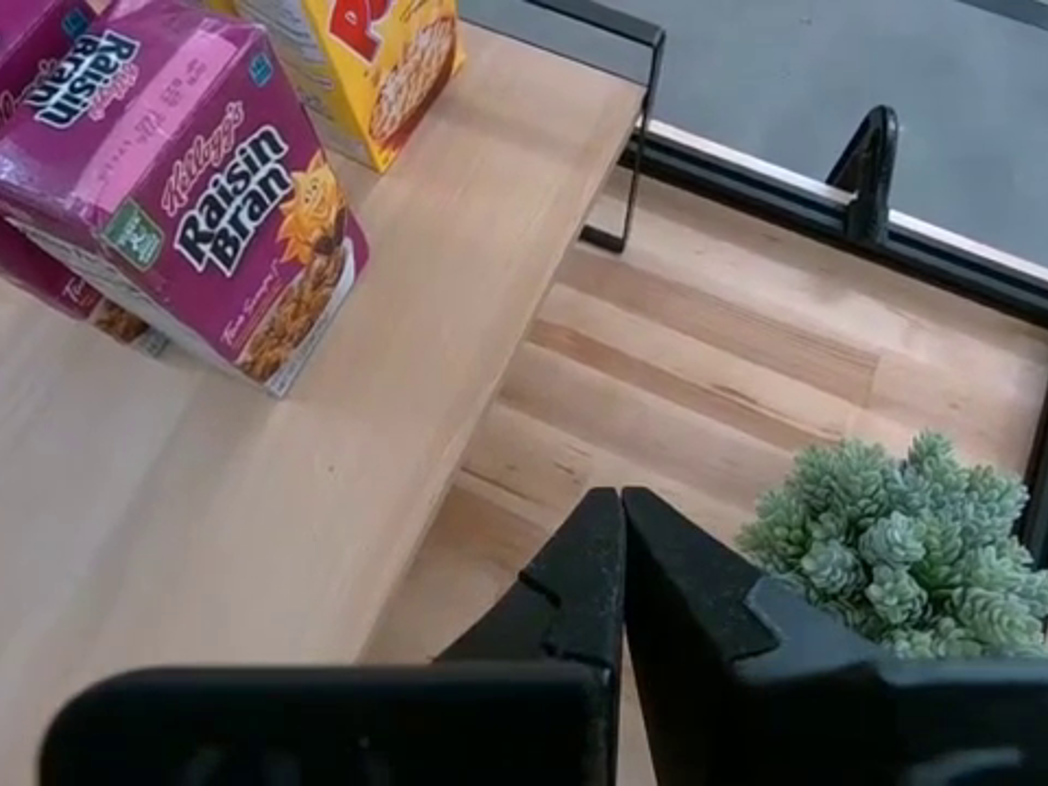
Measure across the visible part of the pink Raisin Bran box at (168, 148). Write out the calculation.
Real size ≈ 12.6 cm
Edge pixels: (59, 66), (351, 288)
Size in the image = √((351 − 59)² + (288 − 66)²) = 367 px
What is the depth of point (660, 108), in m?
1.490
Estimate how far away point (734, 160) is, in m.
0.469
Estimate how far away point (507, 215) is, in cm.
30.4
